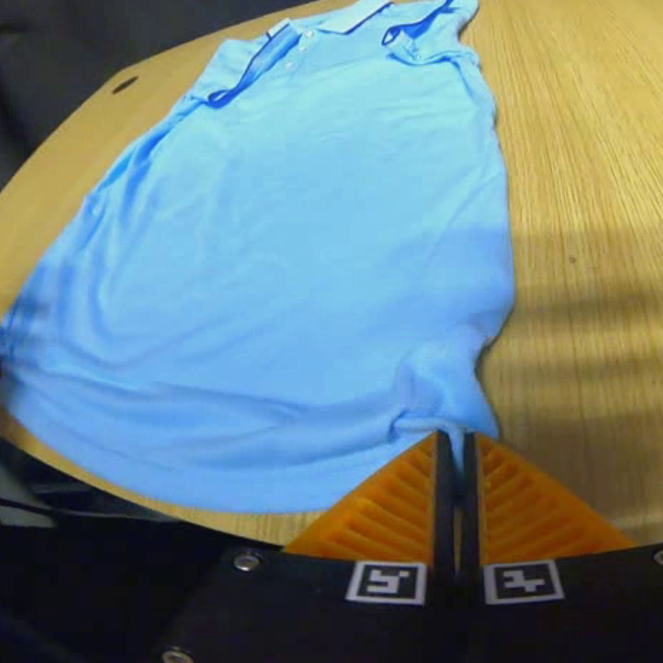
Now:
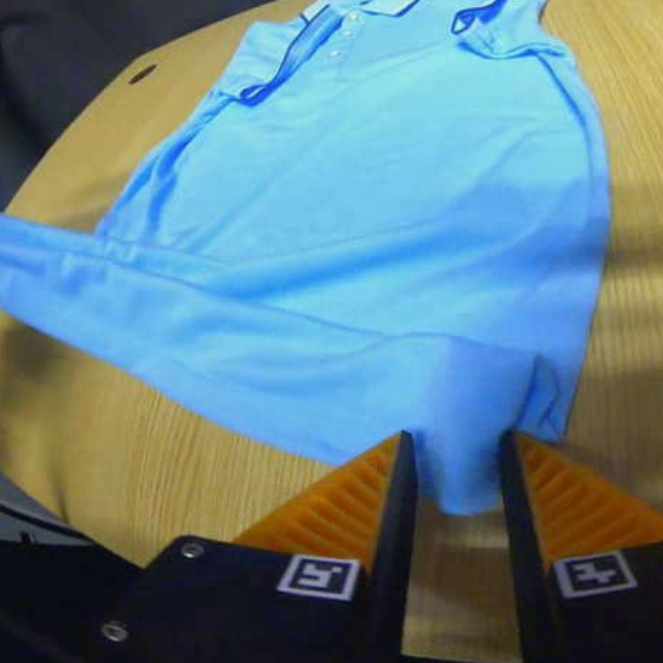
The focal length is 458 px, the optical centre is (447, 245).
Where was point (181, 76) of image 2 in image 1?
[159, 85]
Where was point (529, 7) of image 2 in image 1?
[453, 23]
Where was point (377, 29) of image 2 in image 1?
[328, 44]
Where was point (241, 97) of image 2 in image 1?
[208, 100]
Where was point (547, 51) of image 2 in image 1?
[458, 57]
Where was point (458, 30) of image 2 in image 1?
[387, 42]
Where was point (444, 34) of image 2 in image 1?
[378, 47]
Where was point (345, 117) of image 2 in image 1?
[290, 113]
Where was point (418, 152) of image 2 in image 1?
[343, 137]
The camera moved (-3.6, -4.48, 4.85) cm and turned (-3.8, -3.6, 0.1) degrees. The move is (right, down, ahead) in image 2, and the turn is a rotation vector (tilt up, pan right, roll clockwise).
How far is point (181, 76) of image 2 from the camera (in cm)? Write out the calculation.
In image 1: (159, 85)
Lens distortion: too large to triangulate
Depth by eye ≈ 45.2 cm
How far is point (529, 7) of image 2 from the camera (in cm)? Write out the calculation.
In image 1: (453, 23)
Lens distortion: too large to triangulate
Depth by eye ≈ 30.7 cm
